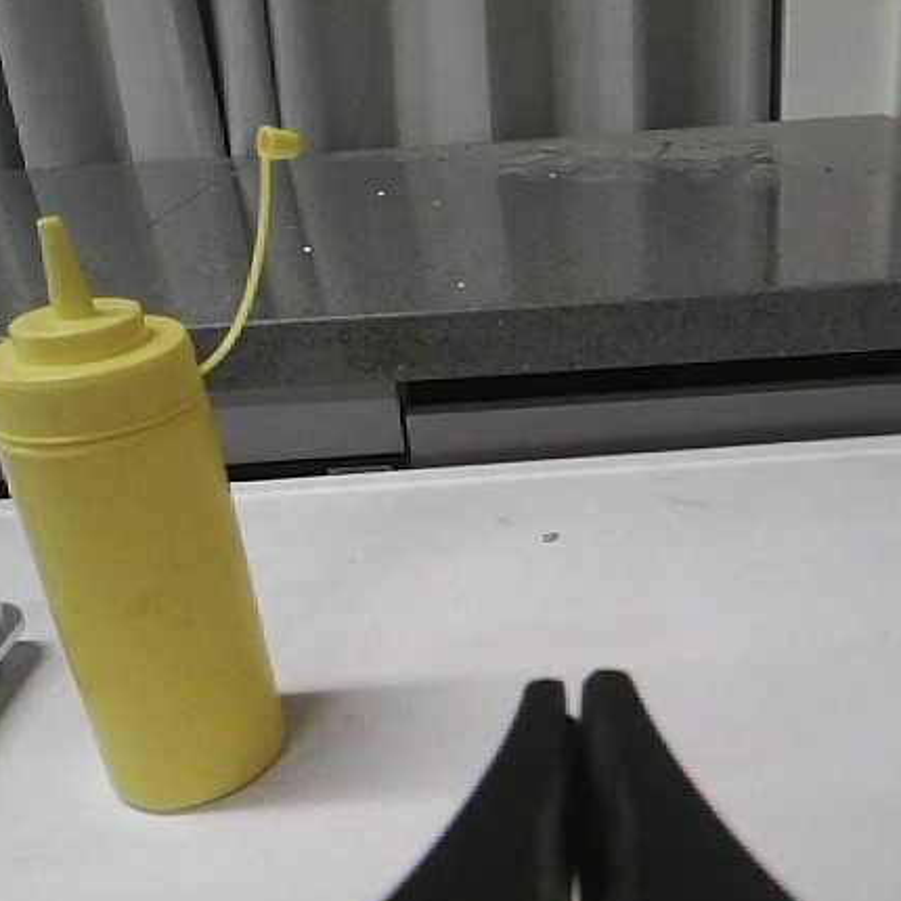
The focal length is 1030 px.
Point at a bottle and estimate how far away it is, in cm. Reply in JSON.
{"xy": [105, 434], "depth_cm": 30.6}
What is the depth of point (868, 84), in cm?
111.6
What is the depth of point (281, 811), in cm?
36.6
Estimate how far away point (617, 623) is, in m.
0.455
